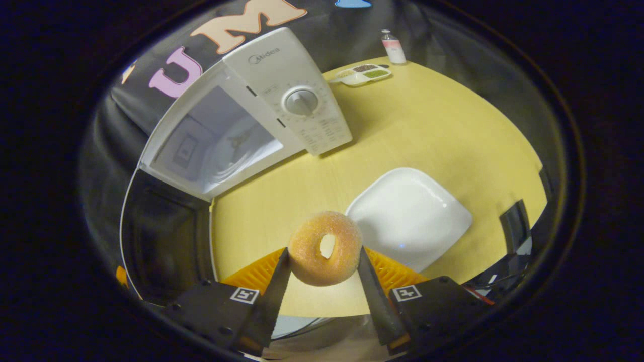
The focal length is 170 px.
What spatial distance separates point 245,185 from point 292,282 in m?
0.27

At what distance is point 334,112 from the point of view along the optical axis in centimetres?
20.6

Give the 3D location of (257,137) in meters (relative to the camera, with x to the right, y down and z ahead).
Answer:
(-0.157, -0.128, 0.348)

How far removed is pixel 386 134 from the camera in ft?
0.85

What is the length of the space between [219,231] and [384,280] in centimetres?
40.6

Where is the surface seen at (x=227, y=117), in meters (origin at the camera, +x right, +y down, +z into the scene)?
(-0.303, -0.240, 0.403)

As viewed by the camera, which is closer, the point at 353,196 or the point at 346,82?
the point at 353,196

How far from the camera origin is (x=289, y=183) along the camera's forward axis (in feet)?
1.00

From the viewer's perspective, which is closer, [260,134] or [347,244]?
[347,244]

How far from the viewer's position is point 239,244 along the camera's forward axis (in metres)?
0.29

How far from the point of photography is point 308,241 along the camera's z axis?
11.9 centimetres

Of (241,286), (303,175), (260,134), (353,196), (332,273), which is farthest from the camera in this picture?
(260,134)

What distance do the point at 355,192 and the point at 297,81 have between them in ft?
0.64

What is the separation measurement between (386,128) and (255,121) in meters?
0.33

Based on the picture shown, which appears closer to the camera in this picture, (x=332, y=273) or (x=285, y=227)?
(x=332, y=273)

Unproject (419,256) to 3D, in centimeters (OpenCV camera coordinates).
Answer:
(11.8, 10.1, 15.1)

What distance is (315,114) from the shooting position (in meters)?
0.20

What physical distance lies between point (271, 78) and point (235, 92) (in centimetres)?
6.9

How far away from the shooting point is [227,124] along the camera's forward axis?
425mm

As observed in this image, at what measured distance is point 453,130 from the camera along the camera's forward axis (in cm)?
20.4

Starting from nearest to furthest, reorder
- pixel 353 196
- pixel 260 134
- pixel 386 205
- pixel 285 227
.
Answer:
1. pixel 386 205
2. pixel 353 196
3. pixel 285 227
4. pixel 260 134

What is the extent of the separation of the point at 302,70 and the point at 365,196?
20.3 centimetres

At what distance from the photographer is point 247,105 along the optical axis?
193 mm
